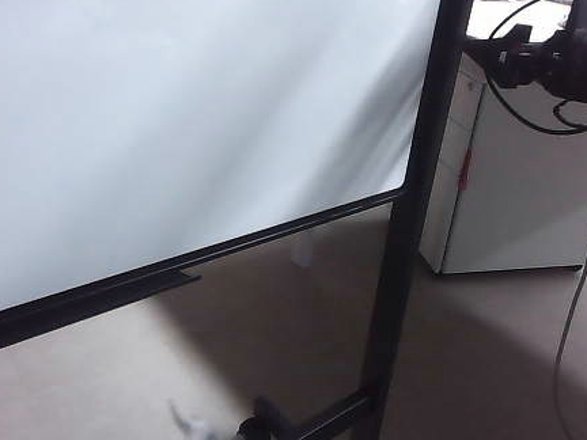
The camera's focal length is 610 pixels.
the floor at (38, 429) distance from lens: 1.243 metres
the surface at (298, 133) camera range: 0.593 metres
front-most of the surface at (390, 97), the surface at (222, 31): The surface at (222, 31)
